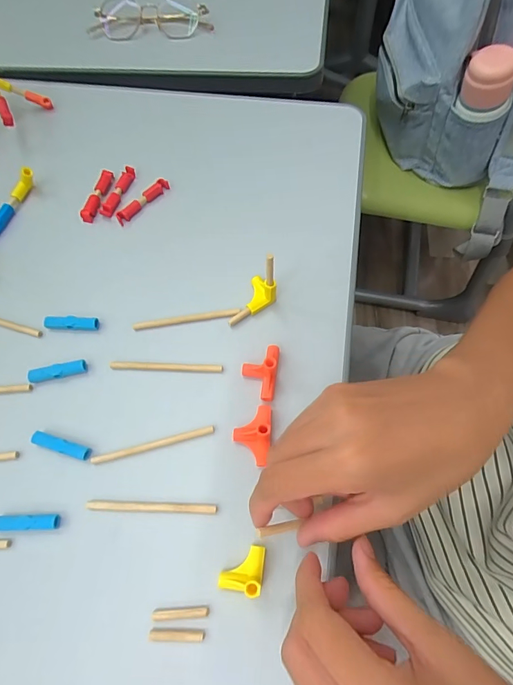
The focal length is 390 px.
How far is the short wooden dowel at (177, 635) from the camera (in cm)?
23.1
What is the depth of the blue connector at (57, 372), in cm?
30.2
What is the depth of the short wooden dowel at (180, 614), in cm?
23.5
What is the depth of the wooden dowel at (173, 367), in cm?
30.2
